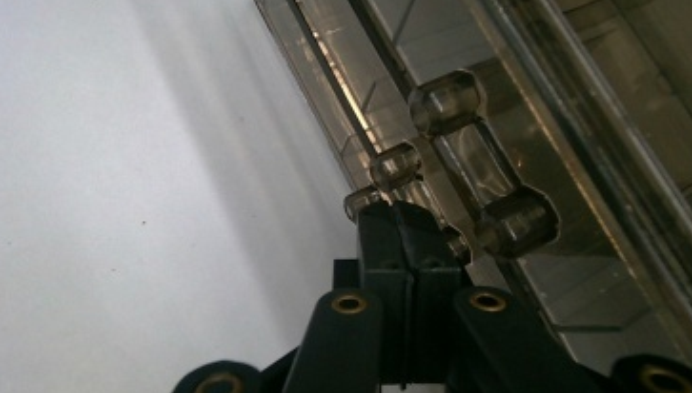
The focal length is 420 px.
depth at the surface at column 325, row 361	58 mm.
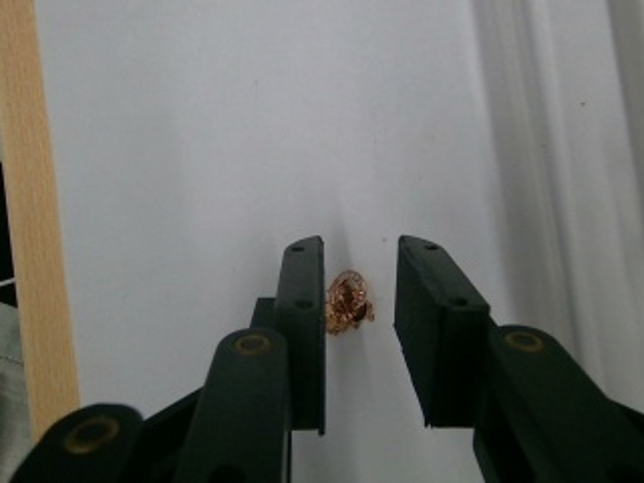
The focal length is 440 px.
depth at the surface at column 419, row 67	135 mm.
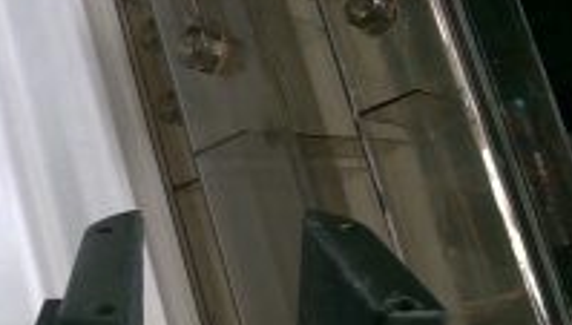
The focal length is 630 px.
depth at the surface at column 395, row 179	176 mm.
